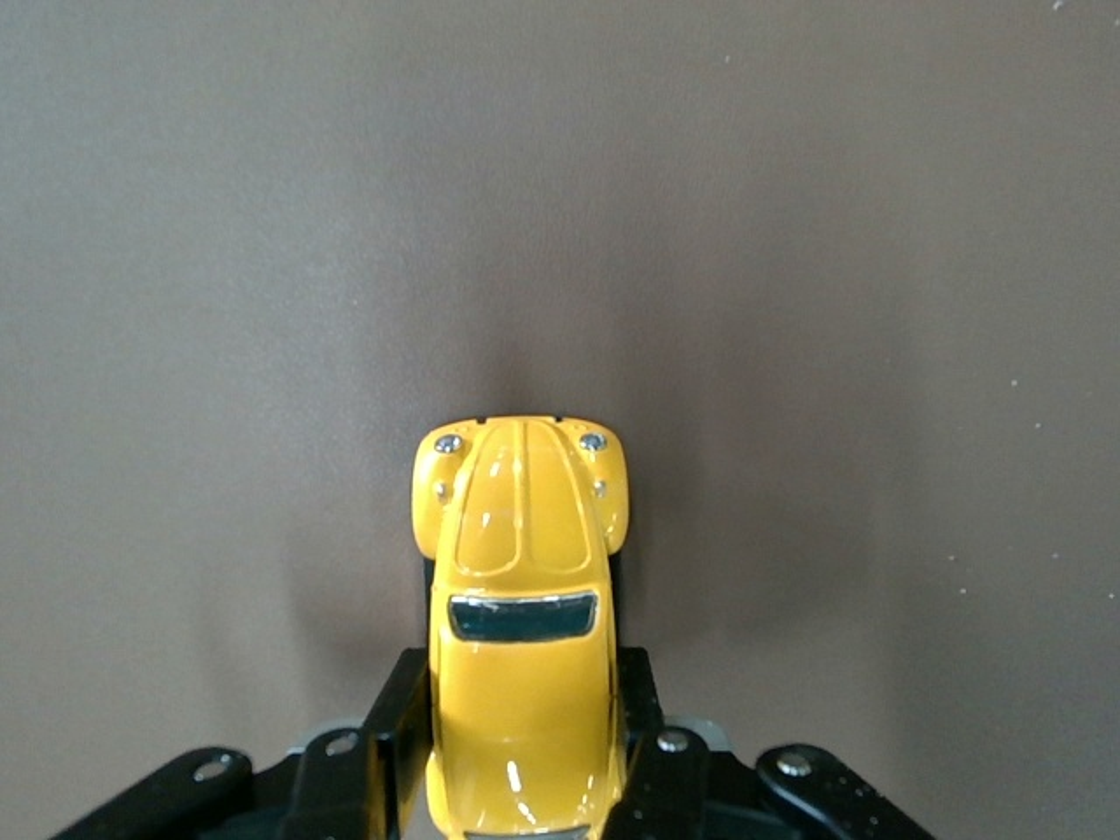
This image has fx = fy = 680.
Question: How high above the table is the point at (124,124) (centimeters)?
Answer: 0.0

